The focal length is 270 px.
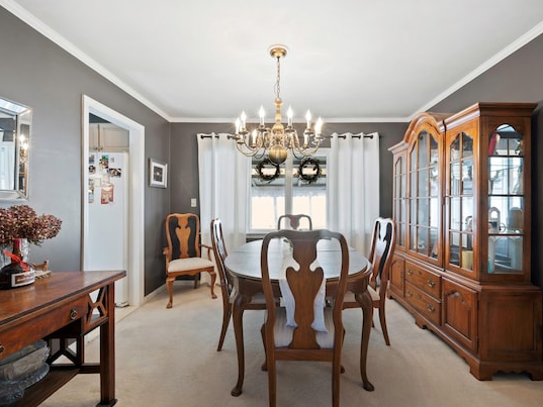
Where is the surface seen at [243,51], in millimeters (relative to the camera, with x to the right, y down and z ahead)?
(-222, -1233, 2225)

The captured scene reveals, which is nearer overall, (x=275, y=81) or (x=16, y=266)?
(x=16, y=266)

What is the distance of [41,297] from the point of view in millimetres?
1335

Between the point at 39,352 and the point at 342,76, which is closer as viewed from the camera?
the point at 39,352

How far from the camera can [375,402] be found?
163cm

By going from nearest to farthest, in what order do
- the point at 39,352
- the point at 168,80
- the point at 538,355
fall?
the point at 39,352
the point at 538,355
the point at 168,80

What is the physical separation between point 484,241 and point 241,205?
2.96 meters

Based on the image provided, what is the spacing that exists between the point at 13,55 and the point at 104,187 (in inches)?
65.6

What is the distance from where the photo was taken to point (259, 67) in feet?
8.14

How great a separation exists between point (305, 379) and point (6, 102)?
2.59 m

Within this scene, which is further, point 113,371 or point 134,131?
point 134,131

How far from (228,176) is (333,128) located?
174cm

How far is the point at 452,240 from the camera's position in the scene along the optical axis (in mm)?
2194

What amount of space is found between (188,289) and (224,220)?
3.52ft

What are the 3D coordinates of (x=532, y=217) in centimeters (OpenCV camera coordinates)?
(190, 10, 188)

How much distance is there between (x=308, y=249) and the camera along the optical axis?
1.40m

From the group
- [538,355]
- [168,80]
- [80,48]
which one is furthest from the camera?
[168,80]

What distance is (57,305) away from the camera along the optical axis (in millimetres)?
1326

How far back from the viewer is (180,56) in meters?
2.37

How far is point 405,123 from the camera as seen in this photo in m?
3.97

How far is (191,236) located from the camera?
4162 millimetres

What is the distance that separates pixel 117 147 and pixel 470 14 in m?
3.74

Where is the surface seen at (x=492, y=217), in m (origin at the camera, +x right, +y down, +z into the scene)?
(1.62, 0.10, 1.91)
